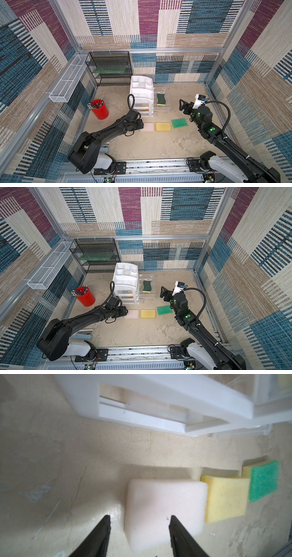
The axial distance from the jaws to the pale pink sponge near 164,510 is 17mm.
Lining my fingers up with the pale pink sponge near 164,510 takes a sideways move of 26mm to the right.
